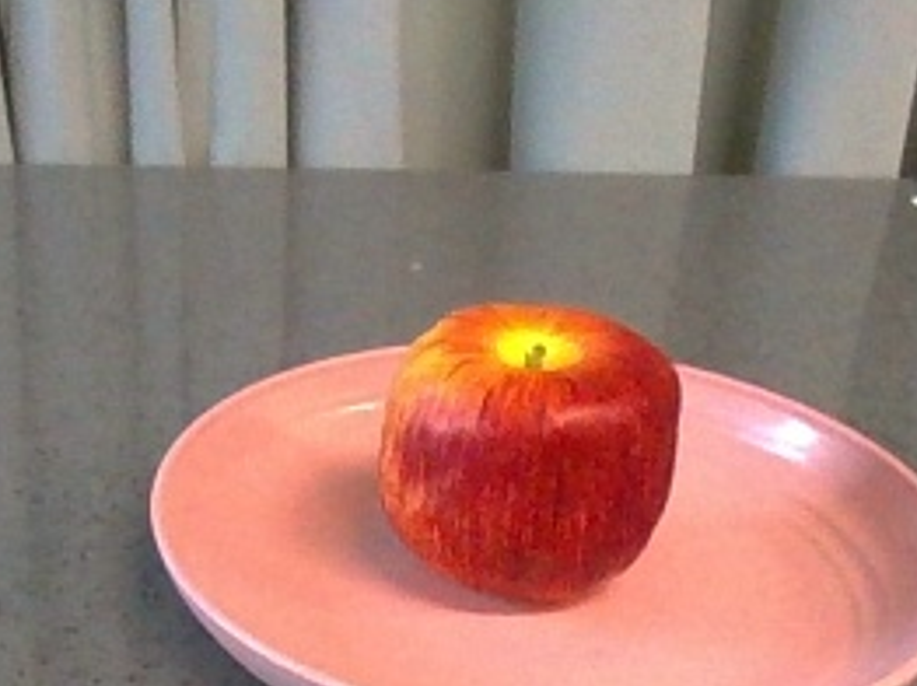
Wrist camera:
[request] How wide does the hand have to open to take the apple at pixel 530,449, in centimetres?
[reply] Approx. 6.7 centimetres.
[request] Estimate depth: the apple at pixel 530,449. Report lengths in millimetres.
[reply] Approx. 307 millimetres.
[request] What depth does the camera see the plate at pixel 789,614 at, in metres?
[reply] Approx. 0.341 metres.
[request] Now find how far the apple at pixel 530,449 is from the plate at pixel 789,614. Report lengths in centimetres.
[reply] Approx. 8.6 centimetres.
